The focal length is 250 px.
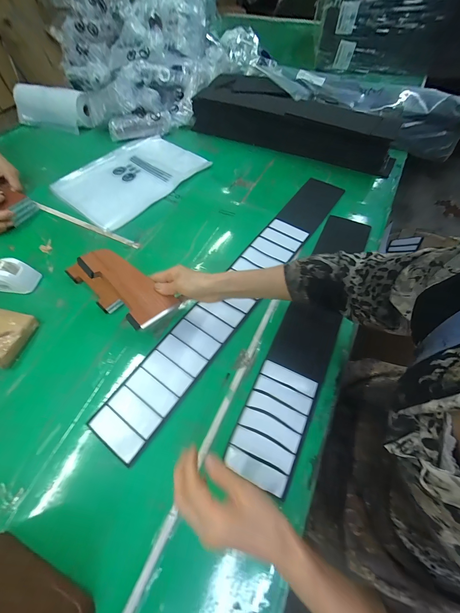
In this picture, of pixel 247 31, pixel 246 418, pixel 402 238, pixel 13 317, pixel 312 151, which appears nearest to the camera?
pixel 246 418

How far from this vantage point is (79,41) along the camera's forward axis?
2.819ft

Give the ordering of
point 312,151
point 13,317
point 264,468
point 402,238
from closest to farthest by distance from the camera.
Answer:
1. point 264,468
2. point 13,317
3. point 312,151
4. point 402,238

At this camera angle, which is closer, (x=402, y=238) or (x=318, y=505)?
(x=318, y=505)

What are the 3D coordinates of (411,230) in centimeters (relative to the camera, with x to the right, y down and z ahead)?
(60.7, -25.4, 83.5)

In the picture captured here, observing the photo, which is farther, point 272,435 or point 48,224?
point 48,224

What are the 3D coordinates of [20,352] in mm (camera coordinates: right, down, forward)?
(-374, 82, 447)

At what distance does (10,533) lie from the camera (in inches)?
12.59

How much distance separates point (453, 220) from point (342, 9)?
4.273 feet

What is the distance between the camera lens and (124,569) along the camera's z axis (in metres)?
0.302

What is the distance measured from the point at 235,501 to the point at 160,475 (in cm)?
16.8

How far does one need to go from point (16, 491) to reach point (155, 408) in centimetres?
20.8

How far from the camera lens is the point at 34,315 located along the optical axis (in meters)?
0.488

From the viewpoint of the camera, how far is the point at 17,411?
0.402 meters

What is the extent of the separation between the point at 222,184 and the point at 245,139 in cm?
25.8

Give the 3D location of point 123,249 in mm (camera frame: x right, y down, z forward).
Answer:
(-245, -130, 571)

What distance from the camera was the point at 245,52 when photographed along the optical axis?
0.982 metres

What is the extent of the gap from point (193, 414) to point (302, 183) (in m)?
0.630

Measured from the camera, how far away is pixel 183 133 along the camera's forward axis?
82.6cm

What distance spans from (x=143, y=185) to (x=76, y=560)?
2.483 ft

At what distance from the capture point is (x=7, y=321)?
0.451m

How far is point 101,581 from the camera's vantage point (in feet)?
0.976

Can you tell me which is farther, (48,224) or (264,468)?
(48,224)
